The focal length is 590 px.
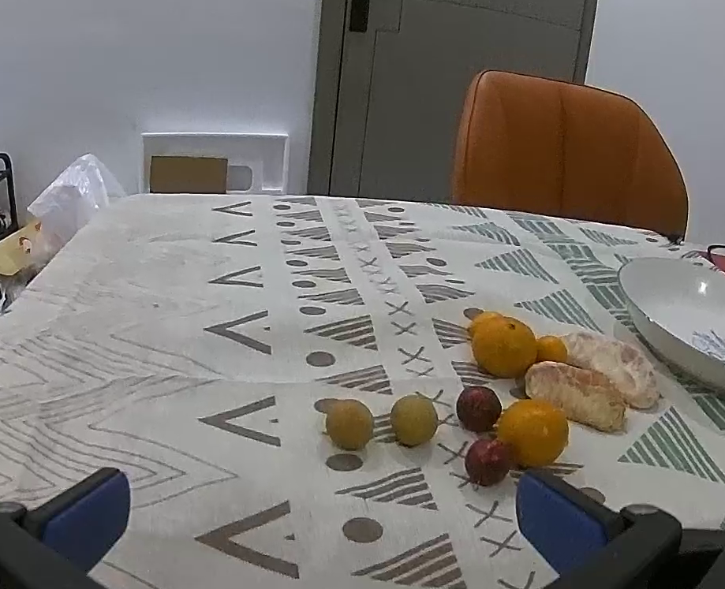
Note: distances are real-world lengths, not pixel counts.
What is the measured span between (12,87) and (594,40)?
1911 mm

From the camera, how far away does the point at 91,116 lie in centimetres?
166.6

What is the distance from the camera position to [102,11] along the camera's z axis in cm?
152.5

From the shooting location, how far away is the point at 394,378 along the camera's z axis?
366mm

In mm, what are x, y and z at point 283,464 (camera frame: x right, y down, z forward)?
(-39, 85, 285)

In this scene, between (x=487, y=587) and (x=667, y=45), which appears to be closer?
(x=487, y=587)

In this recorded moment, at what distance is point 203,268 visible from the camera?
47.2 cm

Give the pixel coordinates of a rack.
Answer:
[0, 175]

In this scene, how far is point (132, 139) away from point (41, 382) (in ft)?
5.268

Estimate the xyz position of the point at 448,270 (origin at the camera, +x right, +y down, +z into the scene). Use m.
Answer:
(0.076, -0.022, 0.515)

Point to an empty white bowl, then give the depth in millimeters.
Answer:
(719, 336), 468 millimeters

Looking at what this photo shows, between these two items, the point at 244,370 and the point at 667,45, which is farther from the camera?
the point at 667,45

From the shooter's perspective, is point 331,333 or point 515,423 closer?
point 515,423

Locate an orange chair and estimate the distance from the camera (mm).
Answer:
(569, 154), 969 mm

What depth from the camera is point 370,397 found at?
34.7cm

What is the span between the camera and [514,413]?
0.301m

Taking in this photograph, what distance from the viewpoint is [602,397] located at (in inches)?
13.67

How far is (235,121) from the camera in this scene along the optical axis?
175.2cm

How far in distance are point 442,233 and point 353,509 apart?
1.224 ft

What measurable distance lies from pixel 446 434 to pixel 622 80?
166.4 cm
